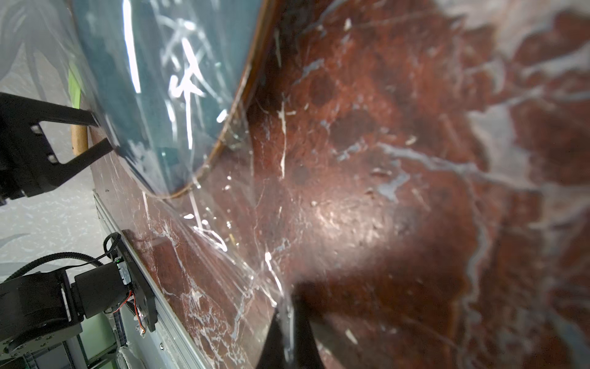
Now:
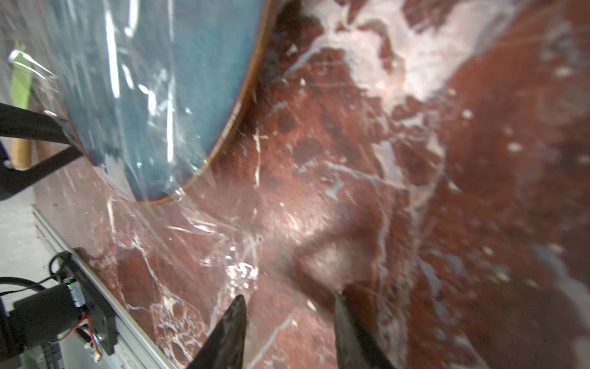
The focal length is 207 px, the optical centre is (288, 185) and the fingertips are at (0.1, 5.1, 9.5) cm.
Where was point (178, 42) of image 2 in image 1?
out of view
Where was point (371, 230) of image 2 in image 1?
[454, 251]
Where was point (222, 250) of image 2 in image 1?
[243, 252]
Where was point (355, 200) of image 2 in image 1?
[428, 204]
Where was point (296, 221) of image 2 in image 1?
[333, 227]
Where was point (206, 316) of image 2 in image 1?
[229, 317]
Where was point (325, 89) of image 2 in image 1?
[385, 28]
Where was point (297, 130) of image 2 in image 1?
[337, 99]
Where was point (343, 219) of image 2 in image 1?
[405, 230]
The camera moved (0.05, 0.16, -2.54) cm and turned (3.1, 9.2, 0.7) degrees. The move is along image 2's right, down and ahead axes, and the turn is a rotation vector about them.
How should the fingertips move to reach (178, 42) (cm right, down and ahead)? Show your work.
In image 1: out of view, so can't triangulate
Depth by eye ~ 9.1 cm
Right of the camera ~ -4.8 cm
Down from the camera ~ -5.9 cm
Offset = (right, down, depth) - fingertips = (-4.8, -5.9, 9.1) - (0.1, 5.1, 9.5) = (-4.9, -11.0, -0.4) cm
If I closed now, would that point be between the fingertips? no
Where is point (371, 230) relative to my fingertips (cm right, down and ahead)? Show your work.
In image 1: (454, 251)
Lens distortion: small
Corrected for the turn = (454, 251) rotated by (-3.1, -9.2, -0.7) degrees = (408, 254)
Parallax in x = 408 - 371 = 37 px
Pixels from centre = 408 - 288 = 120 px
Depth = (focal length * move right - pixels from centre * move ahead) / parallax = (207 * 0.05 - 120 * (-2.54)) / 37 = (10.35 - (-304.8)) / 37 = 315.15 / 37 = 8.5 cm
Right of the camera ~ 3.4 cm
Down from the camera ~ 1.7 cm
Offset = (right, down, depth) - fingertips = (3.4, 1.7, 8.5) - (0.1, 5.1, 9.5) = (3.3, -3.4, -1.0) cm
If I closed now, would that point be between the fingertips? no
